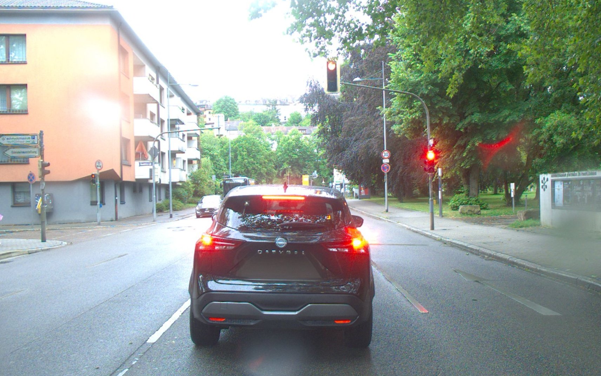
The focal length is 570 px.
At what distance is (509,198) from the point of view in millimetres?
36624

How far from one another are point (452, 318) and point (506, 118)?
2656cm

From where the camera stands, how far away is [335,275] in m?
5.16

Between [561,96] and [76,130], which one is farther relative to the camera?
[76,130]

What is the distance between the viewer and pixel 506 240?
55.6ft

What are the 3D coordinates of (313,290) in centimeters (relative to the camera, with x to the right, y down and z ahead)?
(11, 87, 507)

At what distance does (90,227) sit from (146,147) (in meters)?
13.0

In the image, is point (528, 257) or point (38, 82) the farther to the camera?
point (38, 82)

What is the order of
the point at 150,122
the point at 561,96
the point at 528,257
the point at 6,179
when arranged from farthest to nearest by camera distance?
1. the point at 150,122
2. the point at 6,179
3. the point at 561,96
4. the point at 528,257

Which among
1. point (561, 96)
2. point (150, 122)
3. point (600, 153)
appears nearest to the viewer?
point (561, 96)

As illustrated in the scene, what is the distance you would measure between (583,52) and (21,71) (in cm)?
3024

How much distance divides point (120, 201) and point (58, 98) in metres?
6.99

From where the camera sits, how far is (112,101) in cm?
3365

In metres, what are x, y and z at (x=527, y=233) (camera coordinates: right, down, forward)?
(7.55, 1.43, 18.70)

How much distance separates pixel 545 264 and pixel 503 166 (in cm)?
2297

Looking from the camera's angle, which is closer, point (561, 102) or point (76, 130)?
point (561, 102)

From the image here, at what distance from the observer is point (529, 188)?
3614cm

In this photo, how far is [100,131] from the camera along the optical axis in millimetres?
33524

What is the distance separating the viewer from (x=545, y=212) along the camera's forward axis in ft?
67.5

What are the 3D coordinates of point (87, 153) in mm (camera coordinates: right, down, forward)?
(-12498, -1942, 33493)

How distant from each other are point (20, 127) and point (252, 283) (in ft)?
107

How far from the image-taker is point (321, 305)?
5035 mm

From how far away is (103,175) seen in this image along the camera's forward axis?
3395 cm
